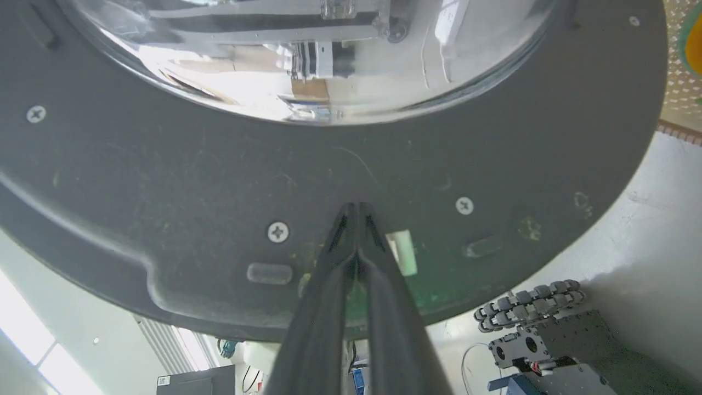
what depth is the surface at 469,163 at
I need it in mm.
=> Approximately 152 millimeters
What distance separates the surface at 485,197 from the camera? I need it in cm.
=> Approximately 14.5 centimeters
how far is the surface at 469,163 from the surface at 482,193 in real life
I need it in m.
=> Approximately 0.019 meters
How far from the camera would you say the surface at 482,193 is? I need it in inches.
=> Approximately 5.7 inches
